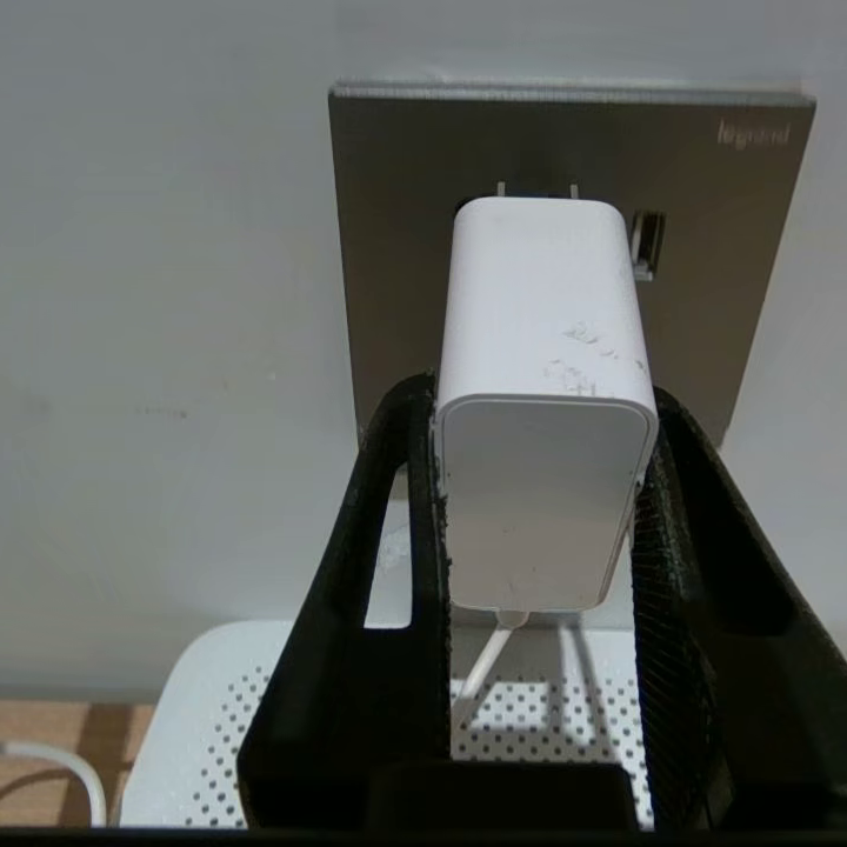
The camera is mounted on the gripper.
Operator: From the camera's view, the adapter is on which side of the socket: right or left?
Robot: right
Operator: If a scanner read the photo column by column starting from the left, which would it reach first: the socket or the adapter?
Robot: the socket
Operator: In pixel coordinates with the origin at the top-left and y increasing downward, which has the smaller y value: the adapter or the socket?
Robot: the socket
